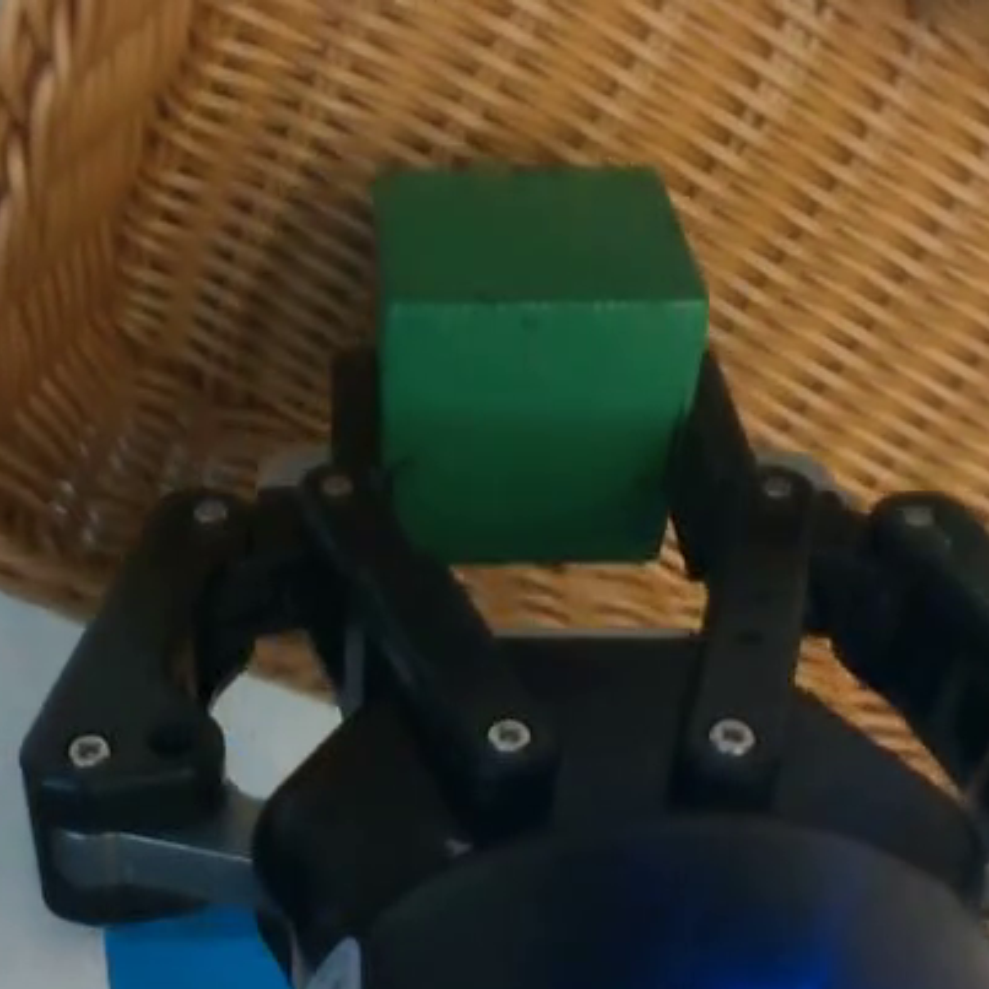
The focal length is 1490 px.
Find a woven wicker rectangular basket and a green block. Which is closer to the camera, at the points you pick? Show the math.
Woven wicker rectangular basket: pixel (146, 268), depth ~ 30.2 cm
Green block: pixel (494, 337), depth ~ 19.7 cm
Depths: 19.7 < 30.2
Answer: green block
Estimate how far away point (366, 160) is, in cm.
29.1
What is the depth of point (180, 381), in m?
0.315
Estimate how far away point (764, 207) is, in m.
0.299
